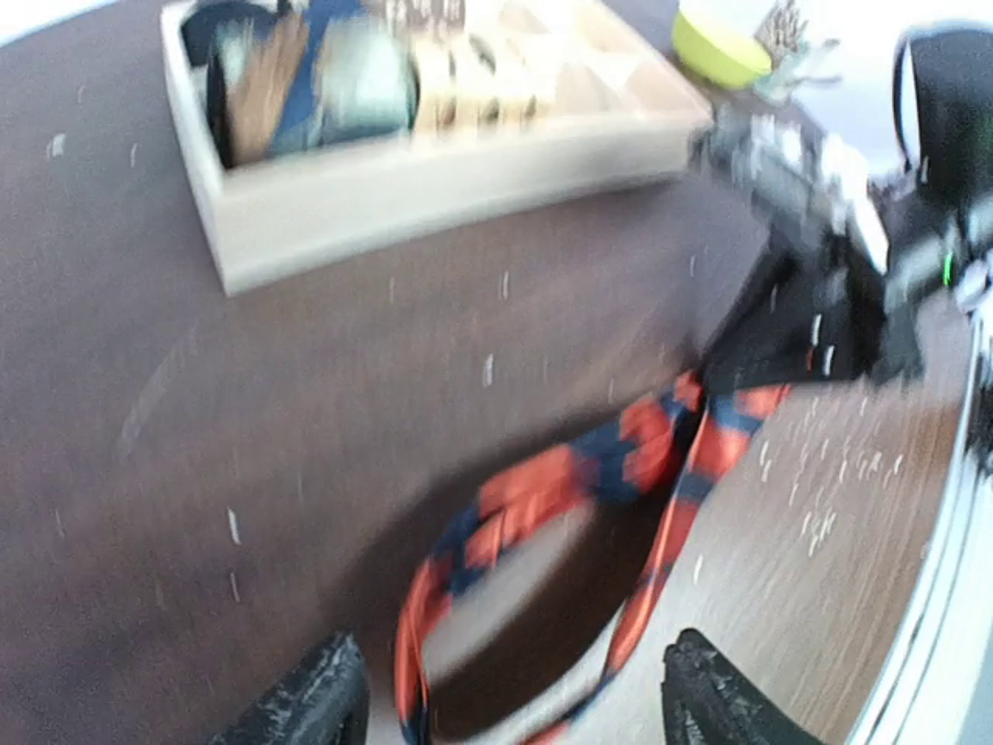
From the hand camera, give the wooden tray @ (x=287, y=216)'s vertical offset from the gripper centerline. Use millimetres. Up by 72 millimetres.
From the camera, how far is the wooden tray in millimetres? 185 millimetres.
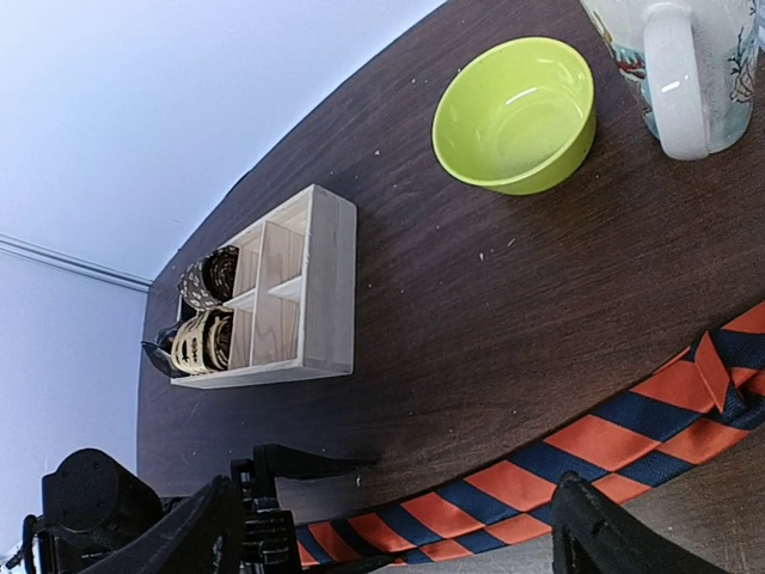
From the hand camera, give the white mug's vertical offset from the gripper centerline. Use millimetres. Up by 117 millimetres.
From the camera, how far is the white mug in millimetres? 90 millimetres.
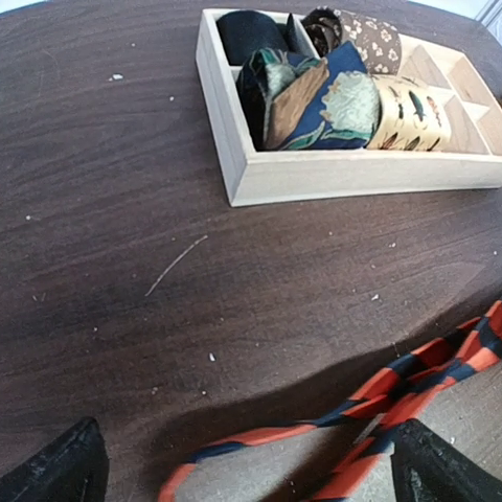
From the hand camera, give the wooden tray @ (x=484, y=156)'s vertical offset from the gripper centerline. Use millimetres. Up by 68 millimetres.
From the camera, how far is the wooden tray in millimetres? 247 millimetres.
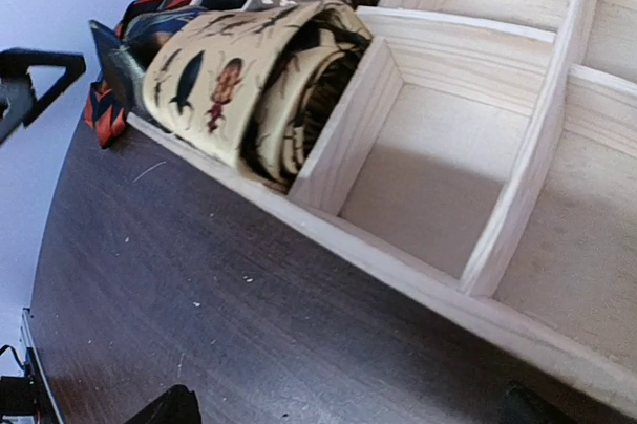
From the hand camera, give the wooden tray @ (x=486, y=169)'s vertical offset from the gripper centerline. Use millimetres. Up by 52 millimetres.
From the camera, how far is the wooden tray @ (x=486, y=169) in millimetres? 131 millimetres.
